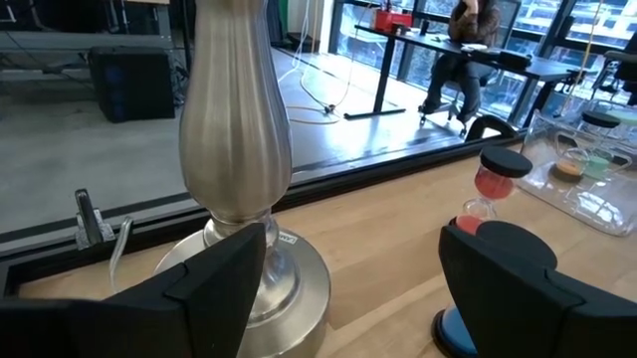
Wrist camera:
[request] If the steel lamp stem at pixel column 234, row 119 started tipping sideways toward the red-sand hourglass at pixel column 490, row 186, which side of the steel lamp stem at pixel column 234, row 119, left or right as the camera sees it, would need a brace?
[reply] right
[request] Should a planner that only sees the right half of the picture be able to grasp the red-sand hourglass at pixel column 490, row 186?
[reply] yes
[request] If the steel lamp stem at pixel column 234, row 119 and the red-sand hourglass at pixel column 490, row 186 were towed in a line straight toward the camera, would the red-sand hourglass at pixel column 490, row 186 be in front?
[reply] no
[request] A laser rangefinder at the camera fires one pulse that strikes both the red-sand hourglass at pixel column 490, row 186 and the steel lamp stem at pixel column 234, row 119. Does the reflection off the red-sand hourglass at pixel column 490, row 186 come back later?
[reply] yes
